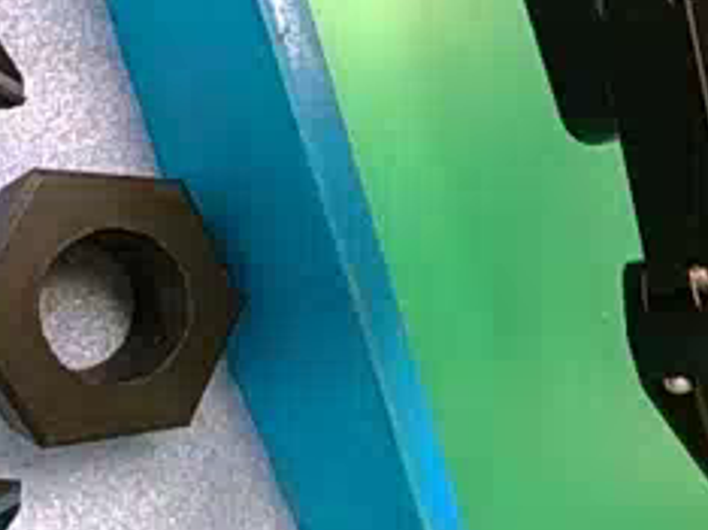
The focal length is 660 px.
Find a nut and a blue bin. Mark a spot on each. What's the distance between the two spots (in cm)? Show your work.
Nut: at (113, 204), depth ≈ 22.7 cm
Blue bin: at (358, 301), depth ≈ 21.7 cm
Difference across the image ≈ 9.1 cm
Depth difference = 22.7 - 21.7 = 1.0 cm
Distance = √(difference across the image² + depth difference²) = √(9.1² + 1.0²) = 9.2 cm
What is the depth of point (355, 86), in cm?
36.2
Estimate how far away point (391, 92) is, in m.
0.378
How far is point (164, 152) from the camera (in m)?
0.267
